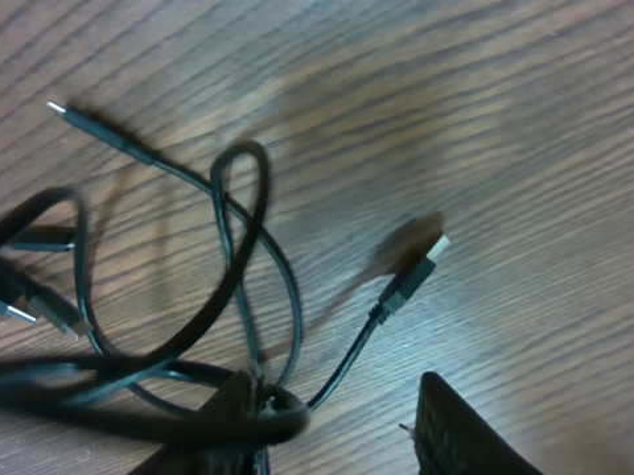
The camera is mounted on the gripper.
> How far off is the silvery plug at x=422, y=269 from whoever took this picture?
19.5 cm.
